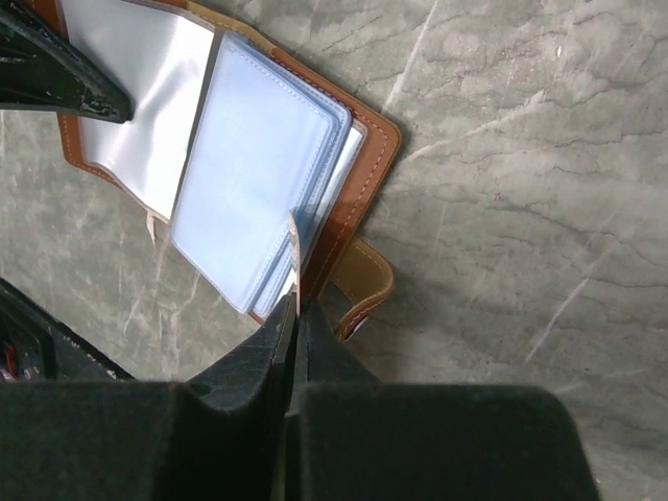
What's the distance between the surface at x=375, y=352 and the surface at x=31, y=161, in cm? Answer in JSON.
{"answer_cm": 28.5}

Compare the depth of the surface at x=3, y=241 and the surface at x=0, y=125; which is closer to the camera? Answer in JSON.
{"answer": "surface at x=0, y=125"}

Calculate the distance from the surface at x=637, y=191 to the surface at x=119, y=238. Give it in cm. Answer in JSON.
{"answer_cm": 25.0}

